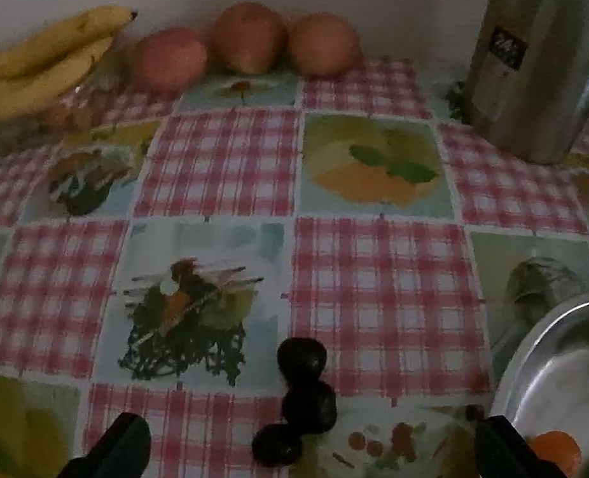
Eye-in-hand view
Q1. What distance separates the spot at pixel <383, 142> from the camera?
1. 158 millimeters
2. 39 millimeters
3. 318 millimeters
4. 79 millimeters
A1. 3

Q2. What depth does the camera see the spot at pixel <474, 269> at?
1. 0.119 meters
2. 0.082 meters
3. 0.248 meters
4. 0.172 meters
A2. 3

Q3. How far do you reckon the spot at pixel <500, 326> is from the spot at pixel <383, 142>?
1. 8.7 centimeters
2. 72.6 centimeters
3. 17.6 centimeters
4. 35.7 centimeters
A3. 3

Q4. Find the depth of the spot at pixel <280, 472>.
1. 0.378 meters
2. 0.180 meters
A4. 2

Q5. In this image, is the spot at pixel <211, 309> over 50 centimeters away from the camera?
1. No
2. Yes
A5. 1

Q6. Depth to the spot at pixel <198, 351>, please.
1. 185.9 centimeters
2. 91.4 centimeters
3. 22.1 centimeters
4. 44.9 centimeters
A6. 3

